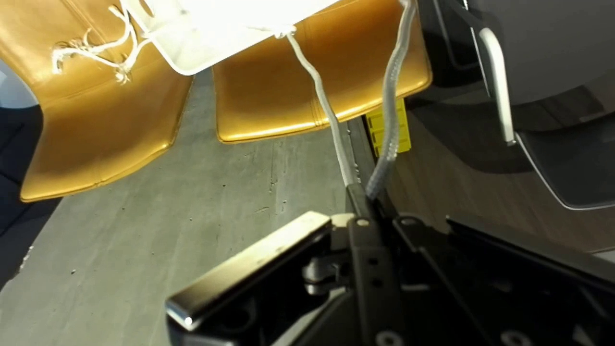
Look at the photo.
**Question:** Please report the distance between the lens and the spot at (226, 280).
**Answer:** 9.6 centimeters

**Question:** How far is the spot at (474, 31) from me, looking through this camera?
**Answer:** 85.5 centimeters

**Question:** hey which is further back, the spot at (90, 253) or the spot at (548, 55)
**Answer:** The spot at (548, 55)

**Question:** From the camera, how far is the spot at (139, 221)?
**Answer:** 67.1 centimeters

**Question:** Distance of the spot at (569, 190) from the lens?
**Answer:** 87.8 centimeters

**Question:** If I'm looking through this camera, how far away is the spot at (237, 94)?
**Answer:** 60.7 centimeters

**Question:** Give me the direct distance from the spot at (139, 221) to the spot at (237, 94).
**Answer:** 30.9 centimeters

